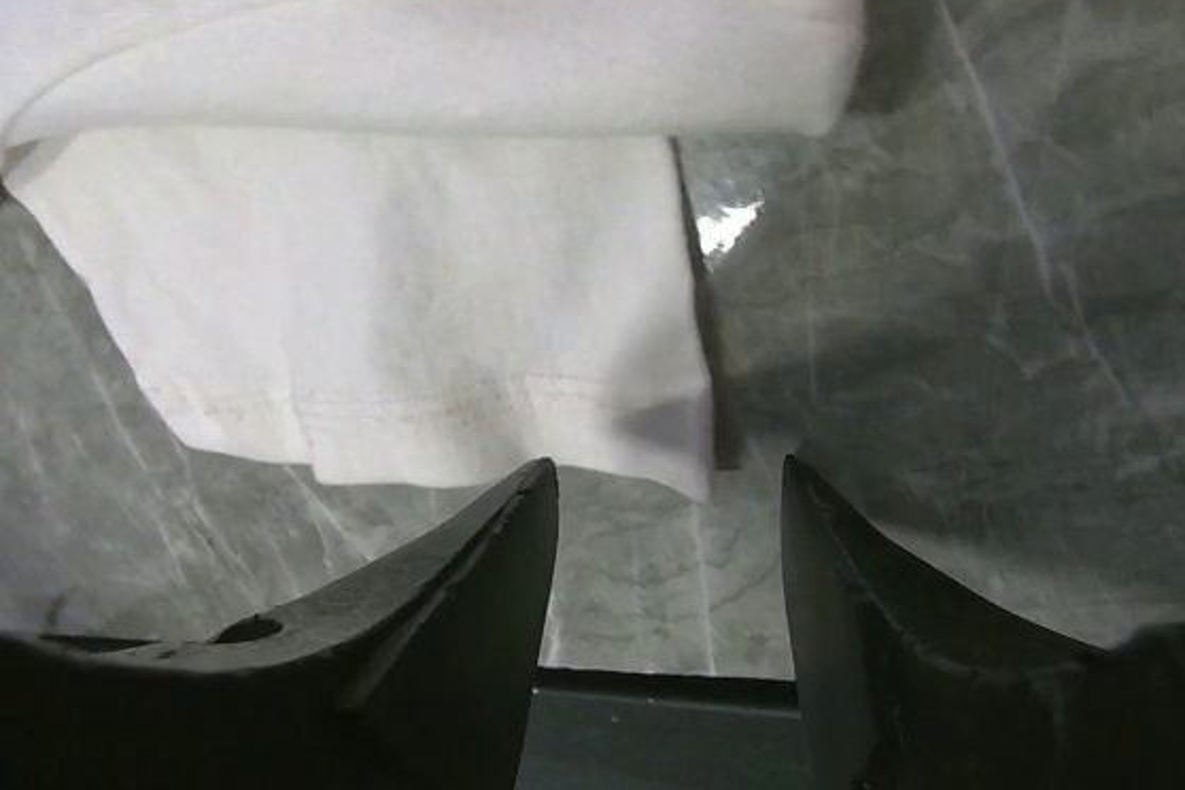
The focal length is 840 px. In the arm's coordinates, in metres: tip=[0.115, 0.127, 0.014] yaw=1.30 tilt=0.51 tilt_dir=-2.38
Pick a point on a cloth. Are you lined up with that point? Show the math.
Cloth: pixel (336, 124)
Going straight down, the gripper lands at: (693, 449)
Gap right in the picture ≈ -0.053 m
Gap up in the picture ≈ 0.059 m
Picture right, in the arm's axes = (cos(yaw), sin(yaw)) = (cos(1.30), sin(1.30)) = (0.267, 0.964)
Picture up, in the arm's axes = (-sin(yaw), cos(yaw)) = (-0.964, 0.267)
Move = gap right × picture right + gap up × picture up = -0.053 × (0.267, 0.964) + 0.059 × (-0.964, 0.267) = (-0.071, -0.035) m
Goal = tip + move = (0.115, 0.127) + (-0.071, -0.035) = (0.044, 0.092) m
Length of the move = √((-0.071)² + (-0.035)²) = 0.079 m
Lined up (within 0.02 m)? 0.079 ≥ 0.02, so no
